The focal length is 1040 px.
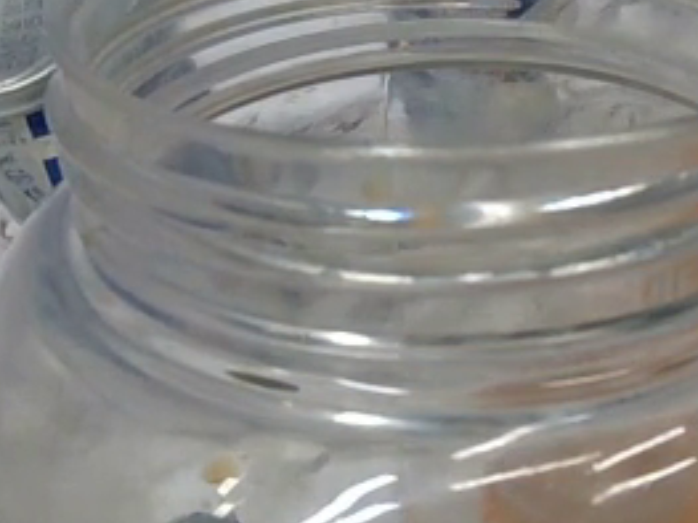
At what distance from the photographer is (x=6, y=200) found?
9.84 inches

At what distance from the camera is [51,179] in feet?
0.783

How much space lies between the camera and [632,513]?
13.0 centimetres

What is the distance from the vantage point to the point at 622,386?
0.145m

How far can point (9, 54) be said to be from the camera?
0.221 metres
